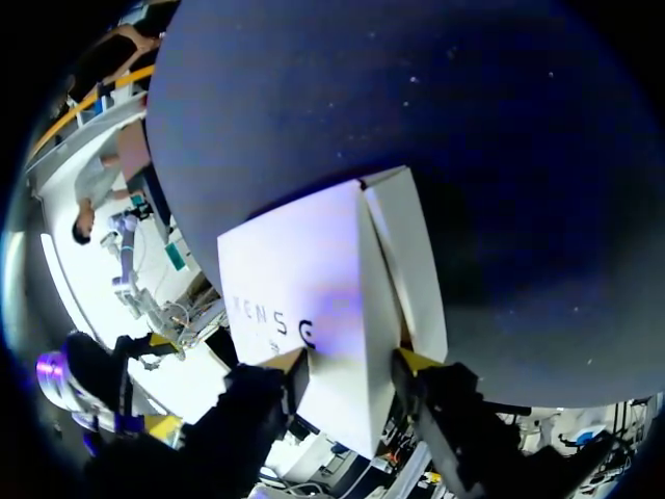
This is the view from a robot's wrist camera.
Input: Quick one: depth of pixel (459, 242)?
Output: 10.2 centimetres.
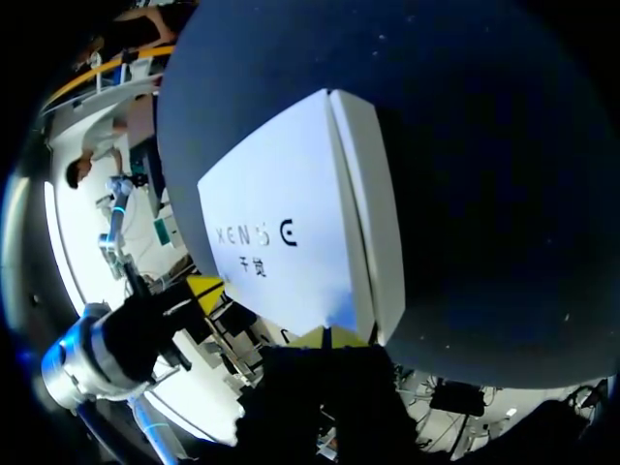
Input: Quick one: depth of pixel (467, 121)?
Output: 6.6 centimetres.
